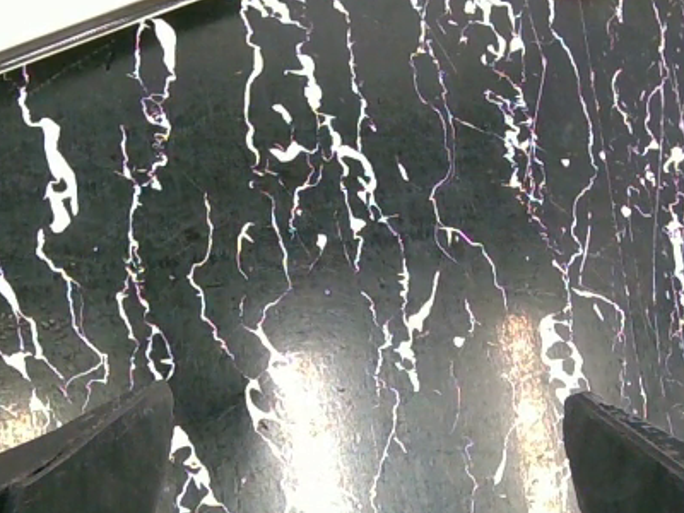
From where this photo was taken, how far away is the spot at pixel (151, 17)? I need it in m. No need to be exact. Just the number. 0.34
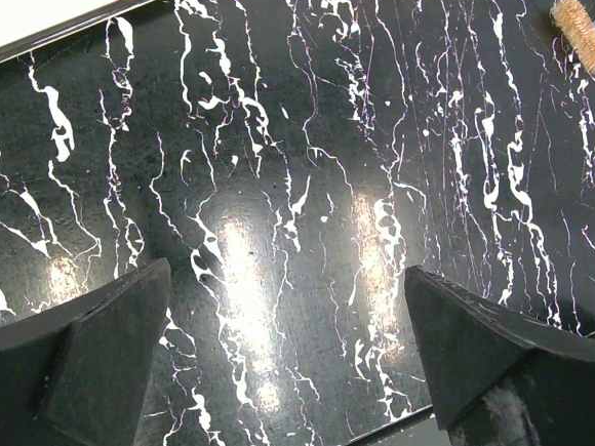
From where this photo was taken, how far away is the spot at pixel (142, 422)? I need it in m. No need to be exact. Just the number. 0.29
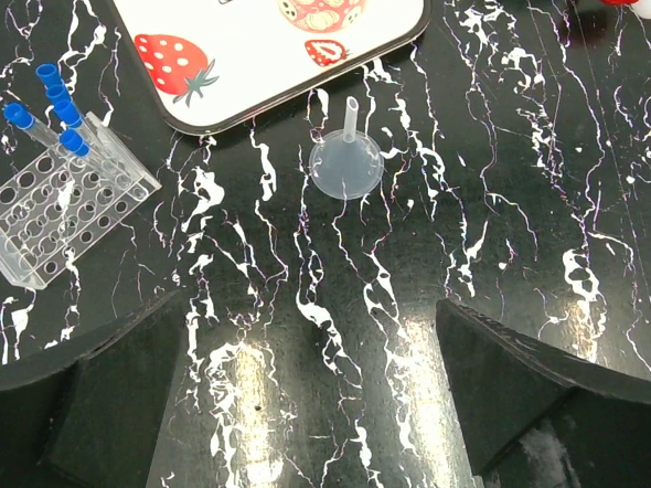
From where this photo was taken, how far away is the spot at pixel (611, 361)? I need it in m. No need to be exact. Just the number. 0.34
